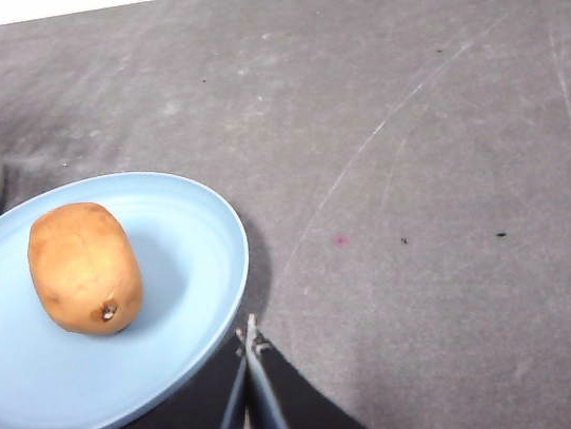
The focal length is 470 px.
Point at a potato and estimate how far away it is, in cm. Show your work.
Position in the image: (84, 269)
Edges: (34, 287), (132, 254)
Apparent size = √((132 − 34)² + (287 − 254)²) = 103 px
True size ≈ 5.1 cm
Depth = focal length × true size / apparent size = 470 × 5.1 / 103 = 23.3 cm
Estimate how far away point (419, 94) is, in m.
0.40
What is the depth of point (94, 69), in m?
0.56
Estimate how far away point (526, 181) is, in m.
0.30
